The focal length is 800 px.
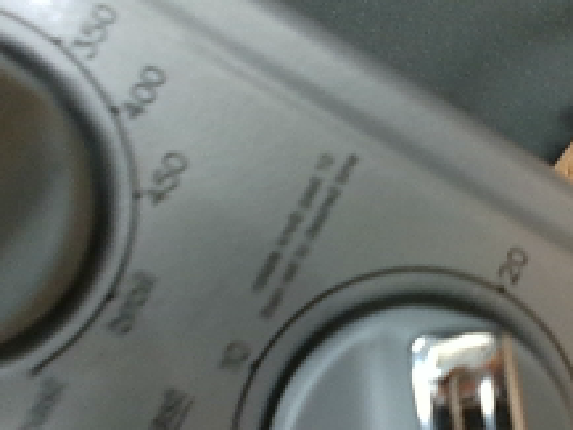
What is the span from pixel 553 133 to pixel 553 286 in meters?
0.278

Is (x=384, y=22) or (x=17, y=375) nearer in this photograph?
(x=17, y=375)

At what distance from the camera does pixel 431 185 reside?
0.308 ft

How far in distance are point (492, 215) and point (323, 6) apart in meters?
0.275

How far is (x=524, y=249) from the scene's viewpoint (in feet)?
0.313

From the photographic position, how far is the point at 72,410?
89mm

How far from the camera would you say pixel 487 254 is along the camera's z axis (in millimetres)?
95

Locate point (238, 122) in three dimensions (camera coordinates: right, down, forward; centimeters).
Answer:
(-0.5, -1.0, 9.1)

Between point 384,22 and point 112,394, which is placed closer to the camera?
point 112,394

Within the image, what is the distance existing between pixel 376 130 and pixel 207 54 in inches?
0.82

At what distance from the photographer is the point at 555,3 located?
1.144ft

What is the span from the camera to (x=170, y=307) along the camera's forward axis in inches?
3.56

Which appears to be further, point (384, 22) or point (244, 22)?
point (384, 22)

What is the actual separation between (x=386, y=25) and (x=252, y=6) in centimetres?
27.4

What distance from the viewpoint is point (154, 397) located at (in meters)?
0.090

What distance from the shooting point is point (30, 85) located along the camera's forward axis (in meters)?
0.080

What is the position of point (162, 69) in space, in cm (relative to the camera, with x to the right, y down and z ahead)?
(-1.4, -1.6, 9.1)

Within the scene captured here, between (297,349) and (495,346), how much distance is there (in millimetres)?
23

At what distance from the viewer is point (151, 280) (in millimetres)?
90

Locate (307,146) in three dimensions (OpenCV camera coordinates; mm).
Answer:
(2, -8, 92)
